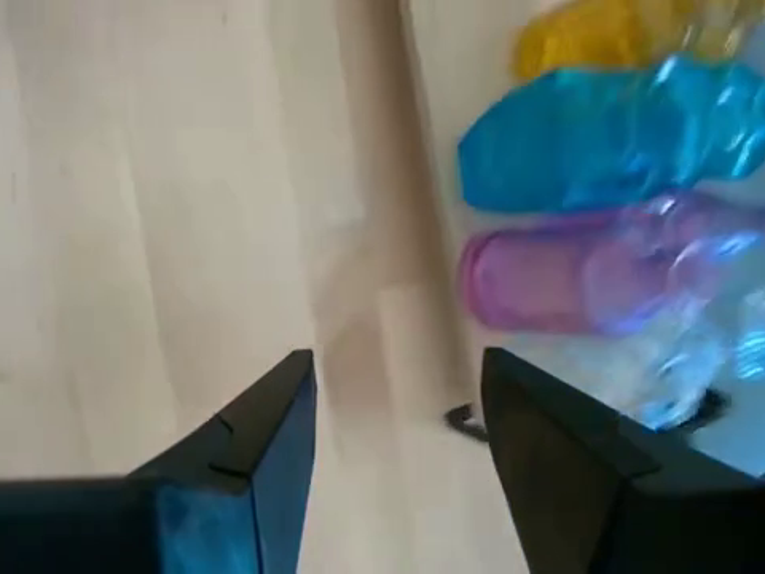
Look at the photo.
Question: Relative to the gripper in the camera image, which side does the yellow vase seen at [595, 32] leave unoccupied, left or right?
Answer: left

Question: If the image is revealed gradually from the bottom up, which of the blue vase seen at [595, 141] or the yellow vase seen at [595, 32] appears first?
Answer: the blue vase

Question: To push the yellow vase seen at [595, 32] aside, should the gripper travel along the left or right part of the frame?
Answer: right

